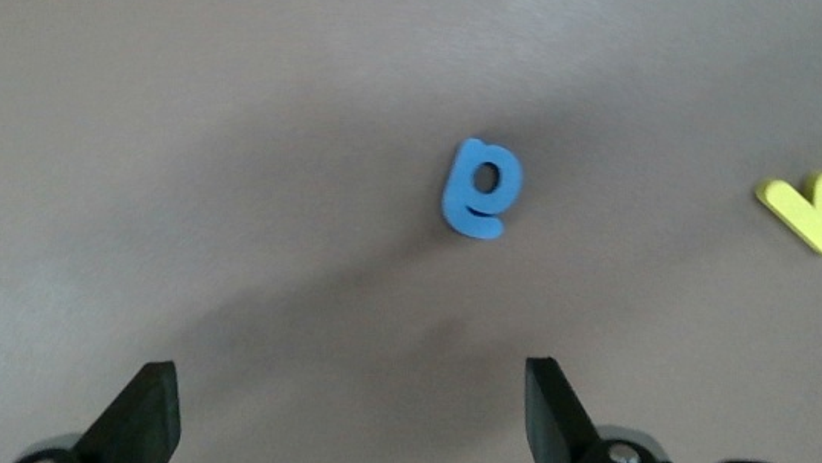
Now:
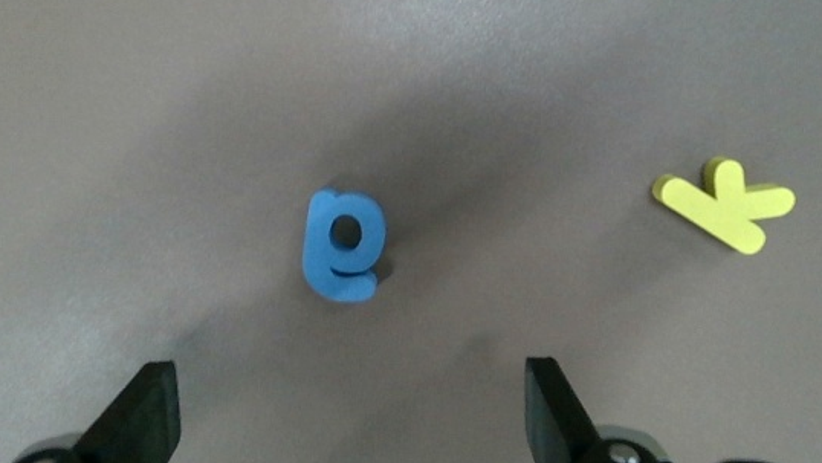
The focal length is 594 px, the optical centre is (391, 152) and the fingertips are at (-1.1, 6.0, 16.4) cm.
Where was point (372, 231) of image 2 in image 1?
[509, 180]
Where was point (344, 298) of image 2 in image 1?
[472, 234]
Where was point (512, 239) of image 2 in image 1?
[623, 211]
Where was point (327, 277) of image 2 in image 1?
[462, 213]
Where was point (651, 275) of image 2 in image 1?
[739, 263]
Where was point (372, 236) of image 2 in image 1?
[508, 184]
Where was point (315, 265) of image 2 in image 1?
[454, 200]
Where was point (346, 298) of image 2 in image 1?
[474, 234]
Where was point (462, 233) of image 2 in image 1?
[582, 198]
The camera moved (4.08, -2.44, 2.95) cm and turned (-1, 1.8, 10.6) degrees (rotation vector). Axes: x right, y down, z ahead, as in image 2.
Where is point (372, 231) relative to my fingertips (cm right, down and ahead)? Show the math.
In image 1: (509, 180)
Lens distortion: small
With the camera's turn undone = (509, 180) rotated by (1, -1.8, -10.6) degrees = (492, 149)
Disparity in x = 492 − 372 = 120 px
Pixels from centre = 492 − 391 = 101 px
Depth = (focal length × move right − pixels from centre × move ahead) ÷ disparity = (594 × 4.08 − 101 × 2.95) ÷ 120 = (2423.52 − 297.95) ÷ 120 = 2125.57 ÷ 120 = 17.7 cm
Right of the camera = (x − centre x) × depth ÷ focal length = (372 − 391) × 17.7 ÷ 594 = -0.6 cm
Down from the camera = (y − centre y) × depth ÷ focal length = (231 − 152) × 17.7 ÷ 594 = 2.4 cm
Offset = (right, down, depth) − fingertips = (-0.6, 2.4, 17.7) − (-1.1, 6.0, 16.4) = (0.5, -3.6, 1.3) cm
Between the fingers? no
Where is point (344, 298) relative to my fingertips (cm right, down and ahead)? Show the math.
In image 1: (472, 234)
Lens distortion: small
With the camera's turn undone = (472, 234) rotated by (1, -1.8, -10.6) degrees = (466, 209)
Disparity in x = 466 − 344 = 122 px
Pixels from centre = 466 − 391 = 75 px
Depth = (focal length × move right − pixels from centre × move ahead) ÷ disparity = (594 × 4.08 − 75 × 2.95) ÷ 122 = (2423.52 − 221.25) ÷ 122 = 2202.27 ÷ 122 = 18.1 cm
Right of the camera = (x − centre x) × depth ÷ focal length = (344 − 391) × 18.1 ÷ 594 = -1.4 cm
Down from the camera = (y − centre y) × depth ÷ focal length = (298 − 152) × 18.1 ÷ 594 = 4.4 cm
Offset = (right, down, depth) − fingertips = (-1.4, 4.4, 18.1) − (-1.1, 6.0, 16.4) = (-0.3, -1.6, 1.7) cm
Between the fingers? no
